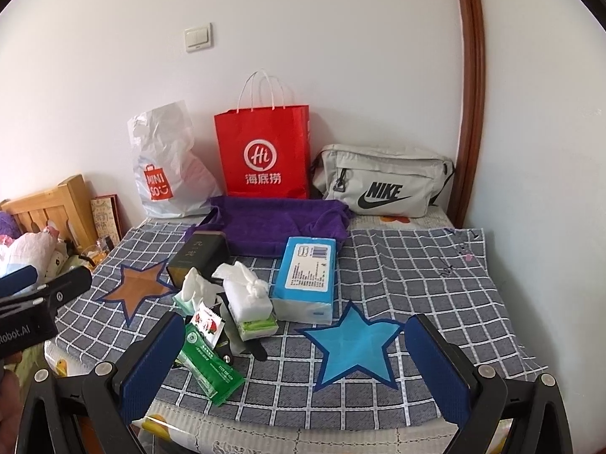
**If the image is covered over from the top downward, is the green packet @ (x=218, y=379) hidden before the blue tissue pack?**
No

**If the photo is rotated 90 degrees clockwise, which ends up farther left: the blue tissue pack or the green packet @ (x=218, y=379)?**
The green packet

